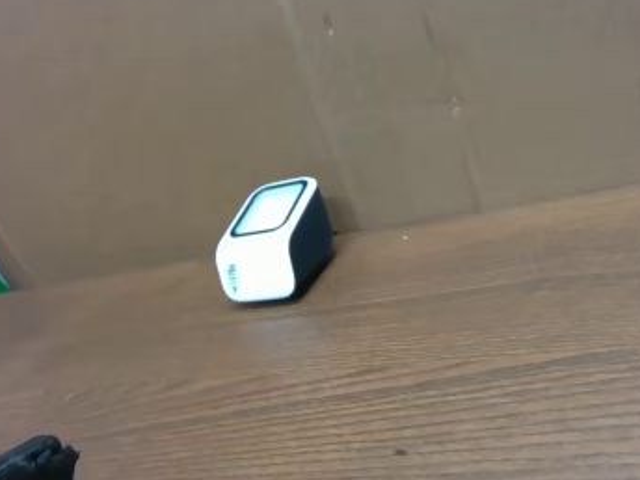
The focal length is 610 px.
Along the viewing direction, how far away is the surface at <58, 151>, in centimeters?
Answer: ~87.7 cm
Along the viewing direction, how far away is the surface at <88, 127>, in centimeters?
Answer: ~82.9 cm
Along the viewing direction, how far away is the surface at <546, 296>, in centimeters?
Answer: ~44.4 cm
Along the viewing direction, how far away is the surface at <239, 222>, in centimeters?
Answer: ~64.8 cm
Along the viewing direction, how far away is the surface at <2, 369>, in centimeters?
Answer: ~72.8 cm
